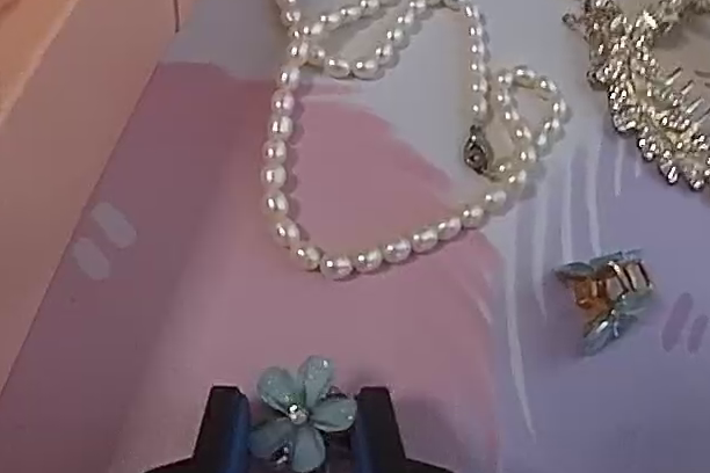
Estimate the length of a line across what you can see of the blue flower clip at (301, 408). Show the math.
True size ≈ 2.2 cm
Edges: (275, 467), (324, 359)
Apparent size = √((324 - 275)² + (467 - 359)²) = 119 px
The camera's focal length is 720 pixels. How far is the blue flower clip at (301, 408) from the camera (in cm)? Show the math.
Distance = focal length × true size / apparent size = 720 × 2.2 / 119 = 13.3 cm
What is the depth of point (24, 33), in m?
0.169
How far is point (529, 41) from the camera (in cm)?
18.3
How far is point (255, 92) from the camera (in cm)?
16.8
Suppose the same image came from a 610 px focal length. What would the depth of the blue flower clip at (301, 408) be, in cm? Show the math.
Distance = focal length × true size / apparent size = 610 × 2.2 / 119 = 11.3 cm
